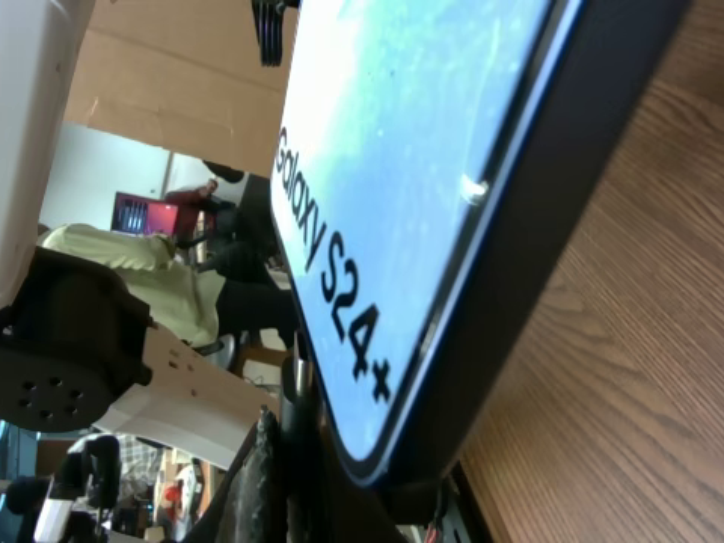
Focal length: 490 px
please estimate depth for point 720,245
Approximately 33.2 cm
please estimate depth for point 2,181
Approximately 19.8 cm
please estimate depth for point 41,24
Approximately 17.3 cm
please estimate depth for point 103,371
Approximately 25.8 cm
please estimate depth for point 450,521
Approximately 47.1 cm
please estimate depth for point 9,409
Approximately 24.9 cm
